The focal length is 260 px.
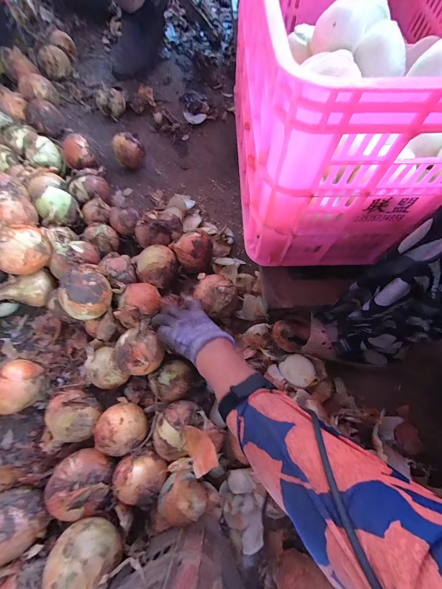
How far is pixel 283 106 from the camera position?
22.7 cm

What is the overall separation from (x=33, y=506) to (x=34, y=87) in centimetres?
94.2

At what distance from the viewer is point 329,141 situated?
0.233 m

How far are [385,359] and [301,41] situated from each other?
53.5cm

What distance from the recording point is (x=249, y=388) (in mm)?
277

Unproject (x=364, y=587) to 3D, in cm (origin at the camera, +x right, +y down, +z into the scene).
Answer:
(7.8, 15.8, 13.6)

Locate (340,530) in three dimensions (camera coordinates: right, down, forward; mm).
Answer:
(74, 144, 154)

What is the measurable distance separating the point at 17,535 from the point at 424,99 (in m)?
0.668

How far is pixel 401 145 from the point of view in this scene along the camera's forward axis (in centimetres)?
23.8

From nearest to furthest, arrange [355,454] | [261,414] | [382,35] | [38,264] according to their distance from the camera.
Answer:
[355,454], [261,414], [382,35], [38,264]

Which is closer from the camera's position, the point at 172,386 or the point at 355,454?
the point at 355,454

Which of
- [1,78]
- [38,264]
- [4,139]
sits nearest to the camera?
[38,264]

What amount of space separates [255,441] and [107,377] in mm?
307

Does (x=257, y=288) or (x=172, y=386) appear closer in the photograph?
(x=172, y=386)

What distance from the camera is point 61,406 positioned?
16.15 inches

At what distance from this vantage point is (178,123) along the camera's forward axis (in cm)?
75.1

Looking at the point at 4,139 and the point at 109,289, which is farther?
the point at 4,139

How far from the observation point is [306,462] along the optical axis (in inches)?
7.57

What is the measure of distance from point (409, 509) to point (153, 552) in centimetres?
41.5

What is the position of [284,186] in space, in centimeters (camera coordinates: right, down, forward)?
(7.3, -12.3, 29.5)

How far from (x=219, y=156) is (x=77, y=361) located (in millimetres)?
611

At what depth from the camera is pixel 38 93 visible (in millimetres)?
720

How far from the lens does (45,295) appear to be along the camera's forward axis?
51.5cm
